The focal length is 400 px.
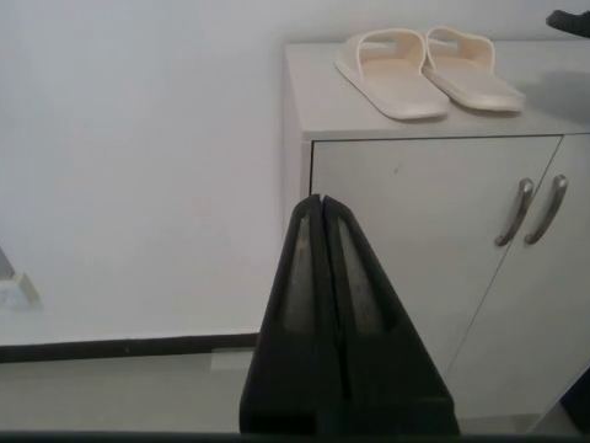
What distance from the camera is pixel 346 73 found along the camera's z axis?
15.44 inches

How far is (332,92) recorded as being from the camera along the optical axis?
14.51 inches

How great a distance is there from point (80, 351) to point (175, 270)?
12.48 inches

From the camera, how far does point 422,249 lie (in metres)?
0.41

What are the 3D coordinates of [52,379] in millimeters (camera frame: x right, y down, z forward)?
(-507, 330, 817)

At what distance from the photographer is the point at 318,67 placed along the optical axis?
0.43m

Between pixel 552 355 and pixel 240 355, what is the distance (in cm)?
58.4

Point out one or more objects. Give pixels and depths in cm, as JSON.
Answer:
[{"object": "white cabinet", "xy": [413, 222], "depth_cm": 38.2}]

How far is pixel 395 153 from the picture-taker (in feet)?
1.08

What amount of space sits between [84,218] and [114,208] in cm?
5.5

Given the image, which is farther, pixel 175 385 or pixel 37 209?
pixel 175 385

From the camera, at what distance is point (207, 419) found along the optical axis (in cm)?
78.7

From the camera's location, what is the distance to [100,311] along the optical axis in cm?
77.5

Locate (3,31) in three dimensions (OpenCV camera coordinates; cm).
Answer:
(-34.8, -22.6, 46.9)

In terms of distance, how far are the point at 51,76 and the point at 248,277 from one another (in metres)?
0.44

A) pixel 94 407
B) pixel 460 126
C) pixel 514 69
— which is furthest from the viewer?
pixel 94 407

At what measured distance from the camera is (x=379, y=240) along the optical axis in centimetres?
39.1

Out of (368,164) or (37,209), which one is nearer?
(368,164)
